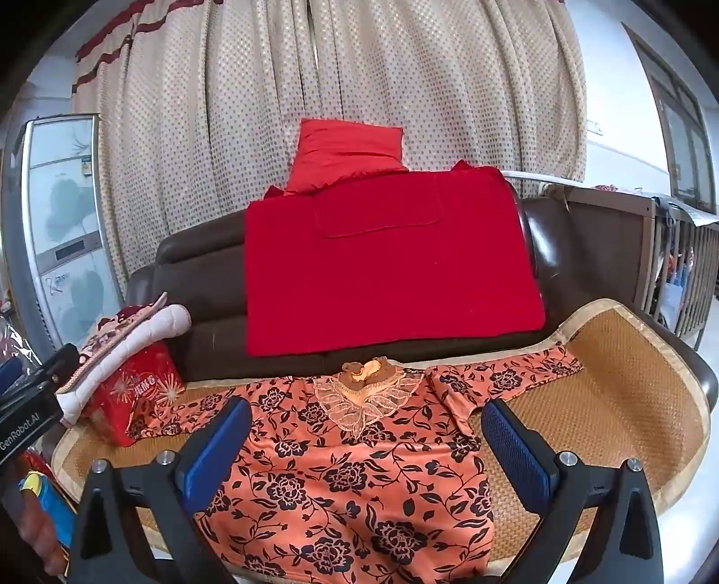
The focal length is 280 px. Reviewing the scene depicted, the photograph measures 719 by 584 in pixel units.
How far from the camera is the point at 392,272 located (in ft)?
2.626

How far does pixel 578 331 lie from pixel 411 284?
535 mm

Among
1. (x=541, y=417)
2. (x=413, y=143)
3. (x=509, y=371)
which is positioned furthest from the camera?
(x=413, y=143)

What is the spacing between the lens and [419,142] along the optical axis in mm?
970

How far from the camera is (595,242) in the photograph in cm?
78.0

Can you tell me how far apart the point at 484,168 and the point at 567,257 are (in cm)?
47.3

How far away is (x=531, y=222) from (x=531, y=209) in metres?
0.067

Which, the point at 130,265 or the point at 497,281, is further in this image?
the point at 130,265

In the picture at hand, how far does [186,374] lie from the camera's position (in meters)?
0.716

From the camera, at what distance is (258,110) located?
824 mm

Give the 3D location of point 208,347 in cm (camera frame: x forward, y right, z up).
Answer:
(77.0, -49.3, -10.3)

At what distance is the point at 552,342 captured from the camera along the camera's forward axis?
27.06 inches

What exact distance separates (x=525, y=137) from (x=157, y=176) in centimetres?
168.9

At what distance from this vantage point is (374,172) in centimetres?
85.3

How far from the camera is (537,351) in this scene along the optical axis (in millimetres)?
654

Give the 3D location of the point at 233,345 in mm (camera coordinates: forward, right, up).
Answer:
(775, -401, -93)

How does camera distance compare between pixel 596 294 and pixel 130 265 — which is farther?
pixel 130 265

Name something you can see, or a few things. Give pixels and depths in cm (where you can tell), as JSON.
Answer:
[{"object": "red blanket", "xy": [387, 265], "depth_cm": 80.3}, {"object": "red box", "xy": [135, 395], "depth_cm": 45.9}, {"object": "woven mat", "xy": [607, 395]}]
